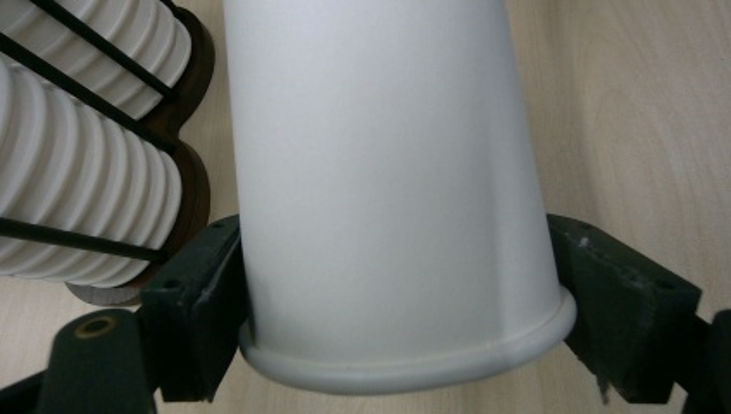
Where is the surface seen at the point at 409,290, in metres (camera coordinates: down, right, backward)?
(0.014, 0.008, -0.063)

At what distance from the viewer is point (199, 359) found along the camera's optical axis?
6.6cm

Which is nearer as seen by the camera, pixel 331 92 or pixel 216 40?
pixel 331 92

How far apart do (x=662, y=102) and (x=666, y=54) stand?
2.5 cm

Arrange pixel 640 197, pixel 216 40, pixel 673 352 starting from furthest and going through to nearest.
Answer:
1. pixel 216 40
2. pixel 640 197
3. pixel 673 352

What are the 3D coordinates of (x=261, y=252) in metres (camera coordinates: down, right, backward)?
(0.009, -0.020, -0.072)

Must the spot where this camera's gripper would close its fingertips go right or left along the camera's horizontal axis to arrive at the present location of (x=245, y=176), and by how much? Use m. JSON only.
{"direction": "left", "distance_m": 0.035}

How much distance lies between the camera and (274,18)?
69 millimetres

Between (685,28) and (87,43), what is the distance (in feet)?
0.91

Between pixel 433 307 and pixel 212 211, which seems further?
pixel 212 211

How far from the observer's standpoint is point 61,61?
17.8 centimetres

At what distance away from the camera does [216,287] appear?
2.74 inches

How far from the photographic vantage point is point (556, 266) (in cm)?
8.3

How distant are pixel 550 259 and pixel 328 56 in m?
0.06

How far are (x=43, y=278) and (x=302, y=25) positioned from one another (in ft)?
0.60

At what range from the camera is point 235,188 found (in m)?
0.21

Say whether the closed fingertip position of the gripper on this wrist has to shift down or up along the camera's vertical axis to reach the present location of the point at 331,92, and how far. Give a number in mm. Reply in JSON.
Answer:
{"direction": "up", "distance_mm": 27}

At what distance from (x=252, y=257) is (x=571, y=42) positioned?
18.4cm

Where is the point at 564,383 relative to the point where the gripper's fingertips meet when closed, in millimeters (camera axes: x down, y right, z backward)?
(60, 64, -26)

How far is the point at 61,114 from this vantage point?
0.505ft

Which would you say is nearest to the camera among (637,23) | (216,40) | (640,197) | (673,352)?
(673,352)

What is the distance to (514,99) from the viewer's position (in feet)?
0.24

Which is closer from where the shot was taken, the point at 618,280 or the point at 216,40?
the point at 618,280

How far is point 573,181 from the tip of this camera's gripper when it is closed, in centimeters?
9.3

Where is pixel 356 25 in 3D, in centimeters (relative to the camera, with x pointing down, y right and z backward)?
(-3.1, -0.1, -6.5)

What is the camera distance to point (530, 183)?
7.4cm
